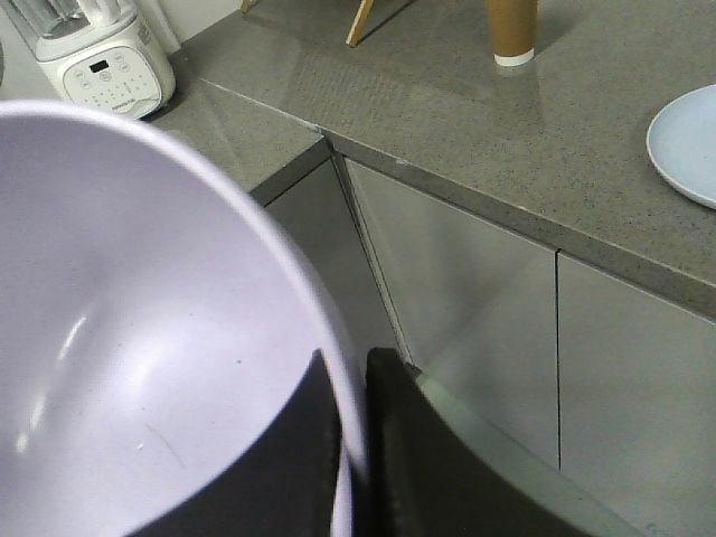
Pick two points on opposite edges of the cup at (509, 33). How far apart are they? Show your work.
Physical span ≈ 6.3 cm
Opposite edges: (491, 33), (535, 33)
Apparent span = 535 − 491 = 44 px
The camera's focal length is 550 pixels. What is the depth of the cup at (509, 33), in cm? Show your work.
Depth = focal length × physical span / apparent span = 550 × 6.3 / 44 = 78.8 cm
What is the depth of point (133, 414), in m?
0.16
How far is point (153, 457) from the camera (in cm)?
15.9
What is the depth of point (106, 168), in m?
0.14
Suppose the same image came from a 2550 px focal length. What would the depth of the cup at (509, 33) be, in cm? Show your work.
Depth = focal length × physical span / apparent span = 2550 × 6.3 / 44 = 365.1 cm
